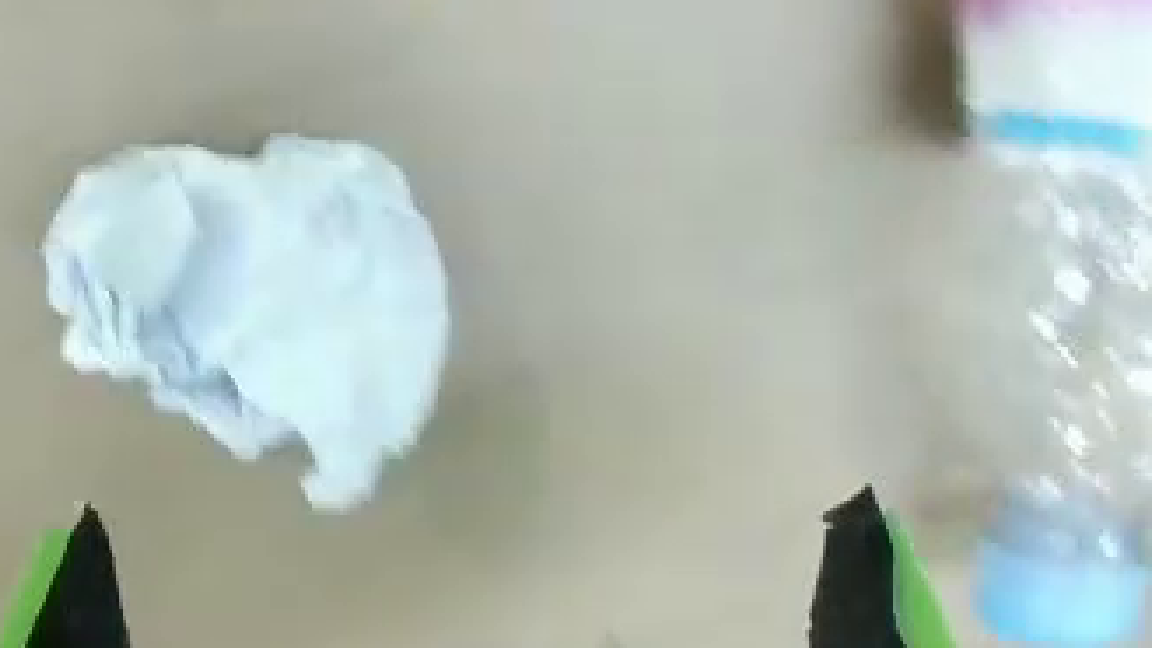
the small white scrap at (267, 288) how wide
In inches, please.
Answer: Roughly 2.3 inches.
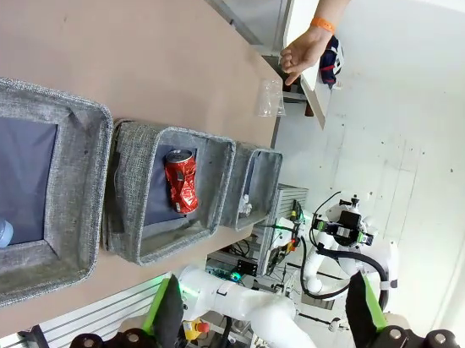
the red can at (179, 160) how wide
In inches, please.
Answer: Roughly 1.9 inches.
